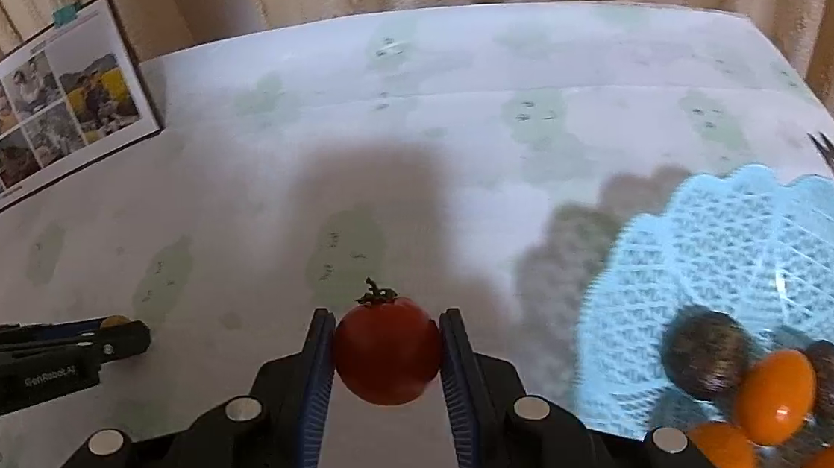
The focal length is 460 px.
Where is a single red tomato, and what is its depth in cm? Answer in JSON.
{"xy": [386, 352], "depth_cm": 10.8}
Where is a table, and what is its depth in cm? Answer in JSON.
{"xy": [463, 79], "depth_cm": 33.7}
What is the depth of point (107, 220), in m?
0.32
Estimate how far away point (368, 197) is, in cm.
27.8
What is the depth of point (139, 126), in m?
0.38
